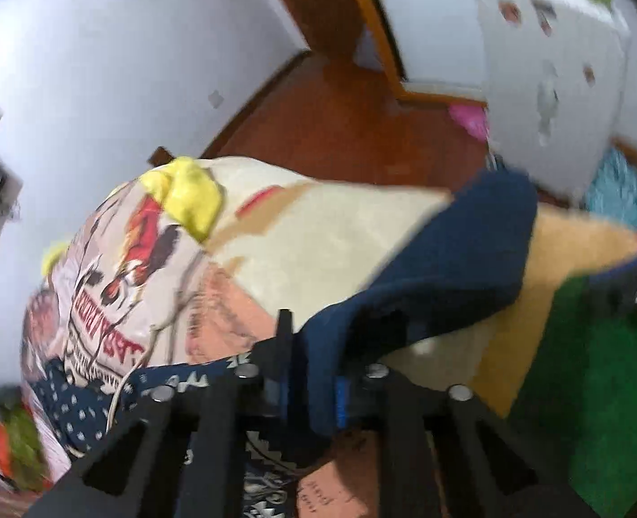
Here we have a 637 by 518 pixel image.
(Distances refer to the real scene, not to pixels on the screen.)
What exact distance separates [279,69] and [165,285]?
197.8cm

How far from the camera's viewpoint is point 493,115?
0.590m

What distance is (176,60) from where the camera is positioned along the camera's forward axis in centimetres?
108.4

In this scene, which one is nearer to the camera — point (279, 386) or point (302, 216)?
point (279, 386)

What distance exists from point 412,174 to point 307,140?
55.7 centimetres

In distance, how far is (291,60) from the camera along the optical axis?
1.660m

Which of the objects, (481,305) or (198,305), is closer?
(481,305)

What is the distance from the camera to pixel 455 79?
80.5 centimetres

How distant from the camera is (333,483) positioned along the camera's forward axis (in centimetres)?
10.7

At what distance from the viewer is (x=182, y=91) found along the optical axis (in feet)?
3.941

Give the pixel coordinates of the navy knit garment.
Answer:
(443, 274)

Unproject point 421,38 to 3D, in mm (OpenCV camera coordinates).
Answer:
(389, -798, 718)

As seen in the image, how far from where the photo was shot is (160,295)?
0.740 ft

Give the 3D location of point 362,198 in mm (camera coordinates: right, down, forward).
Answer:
(35, -48, 213)

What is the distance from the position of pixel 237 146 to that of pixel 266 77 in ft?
2.044

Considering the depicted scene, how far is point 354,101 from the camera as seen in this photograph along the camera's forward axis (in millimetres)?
1205

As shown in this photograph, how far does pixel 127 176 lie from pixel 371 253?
147.7 cm

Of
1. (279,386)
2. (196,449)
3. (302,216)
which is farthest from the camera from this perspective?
(302,216)
